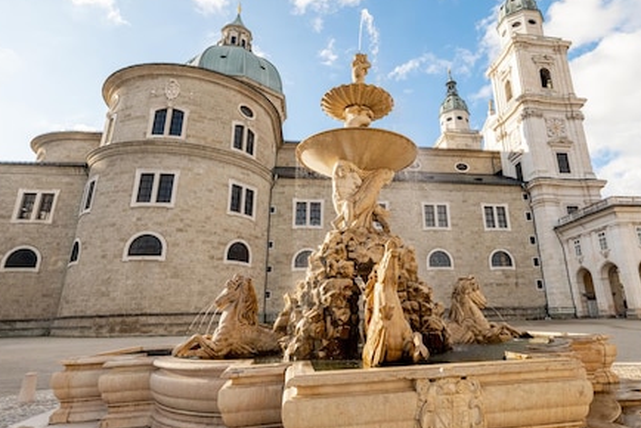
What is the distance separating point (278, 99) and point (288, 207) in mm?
11934

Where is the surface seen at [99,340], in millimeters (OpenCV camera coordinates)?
(-9192, 5285, 17549)

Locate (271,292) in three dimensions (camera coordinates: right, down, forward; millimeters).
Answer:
(-2862, 4812, 23903)

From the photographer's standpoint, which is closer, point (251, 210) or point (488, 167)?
point (251, 210)

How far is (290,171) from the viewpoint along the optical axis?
88.1 ft

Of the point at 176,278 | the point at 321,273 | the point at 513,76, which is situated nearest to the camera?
the point at 321,273

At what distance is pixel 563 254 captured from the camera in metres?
25.5

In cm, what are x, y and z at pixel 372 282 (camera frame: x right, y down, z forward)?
(71, 88, 483)

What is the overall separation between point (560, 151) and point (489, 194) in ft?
24.5

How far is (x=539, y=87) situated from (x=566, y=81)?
2617 mm

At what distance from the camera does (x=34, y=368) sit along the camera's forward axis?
441 inches

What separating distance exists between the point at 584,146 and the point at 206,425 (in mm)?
33695

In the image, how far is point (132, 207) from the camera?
20.7 meters

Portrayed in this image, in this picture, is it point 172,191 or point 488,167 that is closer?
point 172,191

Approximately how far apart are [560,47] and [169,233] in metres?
34.8

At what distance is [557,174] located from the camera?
27.2 m

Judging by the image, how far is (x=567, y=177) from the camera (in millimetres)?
27131

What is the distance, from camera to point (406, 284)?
244 inches

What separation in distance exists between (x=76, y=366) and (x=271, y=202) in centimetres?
2040

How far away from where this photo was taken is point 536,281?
84.5 ft

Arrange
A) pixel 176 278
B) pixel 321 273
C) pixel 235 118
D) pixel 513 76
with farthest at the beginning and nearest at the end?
pixel 513 76 > pixel 235 118 > pixel 176 278 > pixel 321 273

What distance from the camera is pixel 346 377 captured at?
302 cm

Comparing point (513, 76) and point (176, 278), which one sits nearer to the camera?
point (176, 278)
